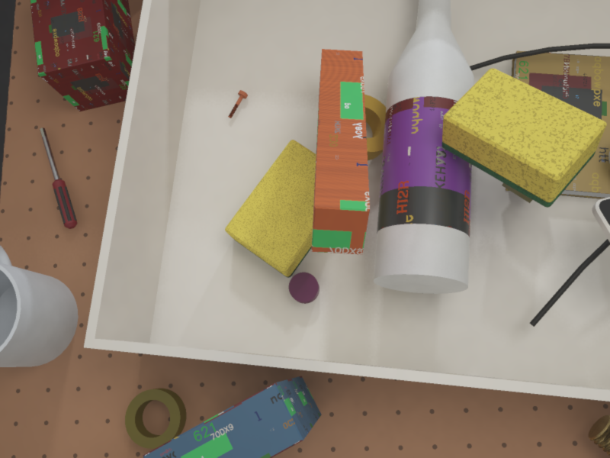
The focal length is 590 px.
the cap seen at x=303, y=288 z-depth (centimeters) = 53.2
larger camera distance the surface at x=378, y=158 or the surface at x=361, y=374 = surface at x=378, y=158
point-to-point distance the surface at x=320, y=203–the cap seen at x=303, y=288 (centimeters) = 16.6
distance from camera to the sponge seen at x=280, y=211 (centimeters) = 52.5
